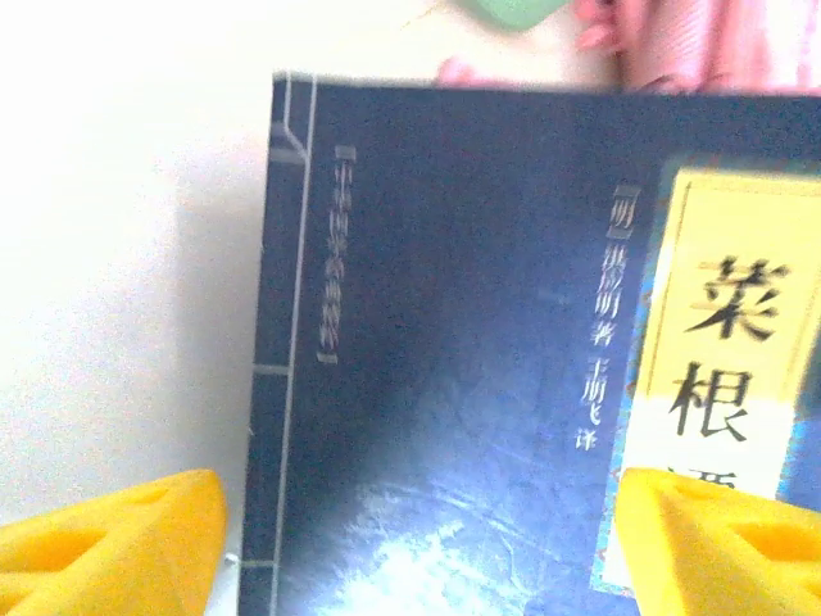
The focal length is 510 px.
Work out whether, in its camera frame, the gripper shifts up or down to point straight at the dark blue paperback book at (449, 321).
Up
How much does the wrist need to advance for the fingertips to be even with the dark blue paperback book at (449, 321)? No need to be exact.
3 cm
